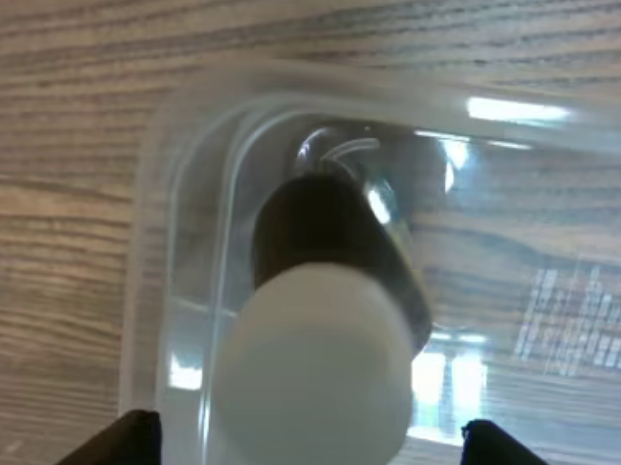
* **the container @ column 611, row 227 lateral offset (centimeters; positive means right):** 10
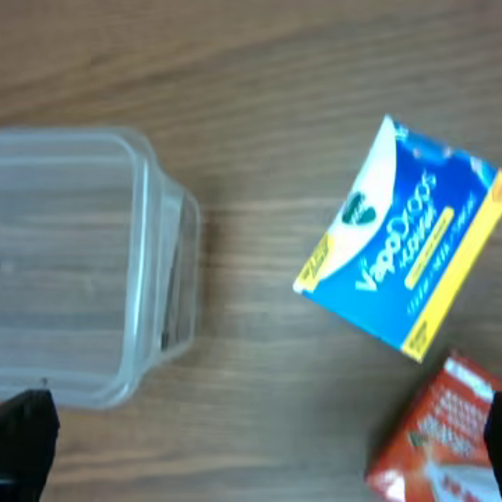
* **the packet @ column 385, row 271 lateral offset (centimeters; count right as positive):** 7
